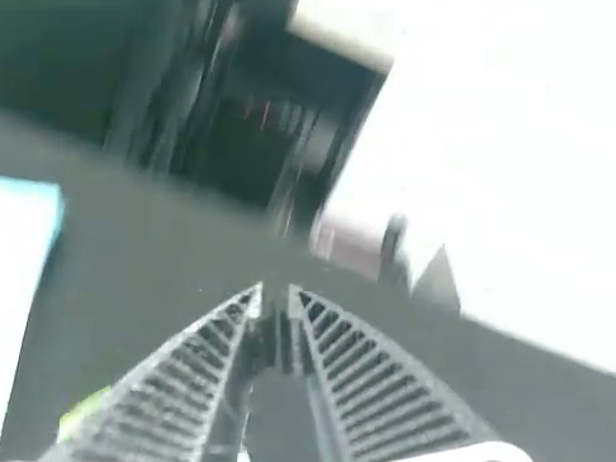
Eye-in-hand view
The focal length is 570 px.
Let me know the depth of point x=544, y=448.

0.434 metres.

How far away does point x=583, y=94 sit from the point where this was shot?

1.154 metres.

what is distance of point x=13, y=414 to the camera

0.306 metres.

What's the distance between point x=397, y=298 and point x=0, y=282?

0.312 metres.

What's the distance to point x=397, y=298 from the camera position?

0.517 metres.

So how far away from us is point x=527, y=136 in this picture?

1.242 metres.

